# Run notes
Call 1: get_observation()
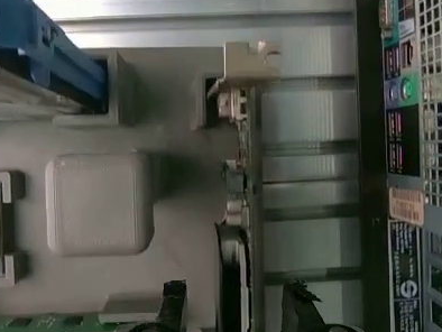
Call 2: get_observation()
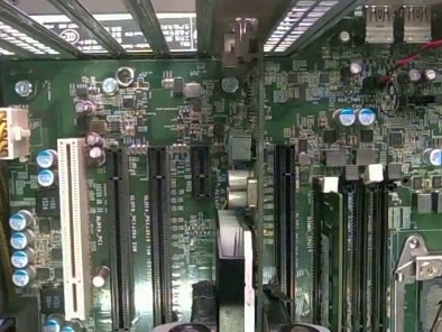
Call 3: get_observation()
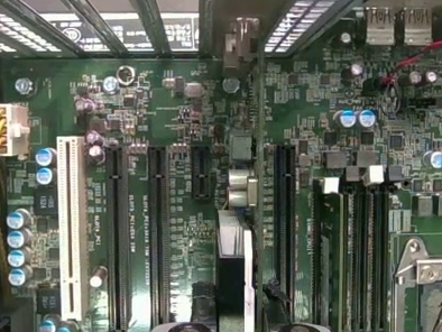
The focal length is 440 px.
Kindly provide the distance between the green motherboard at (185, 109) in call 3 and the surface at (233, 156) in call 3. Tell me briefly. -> approx 3.5 centimeters
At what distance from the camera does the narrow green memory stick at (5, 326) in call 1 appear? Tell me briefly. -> Depth: 24.6 centimeters.
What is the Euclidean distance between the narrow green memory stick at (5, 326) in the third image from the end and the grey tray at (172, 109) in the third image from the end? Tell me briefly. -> Just about 15.5 centimeters.
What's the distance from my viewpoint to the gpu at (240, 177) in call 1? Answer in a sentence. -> I'd say 19.5 centimeters.
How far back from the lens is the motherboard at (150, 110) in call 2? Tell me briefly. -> Close to 21.6 centimeters.
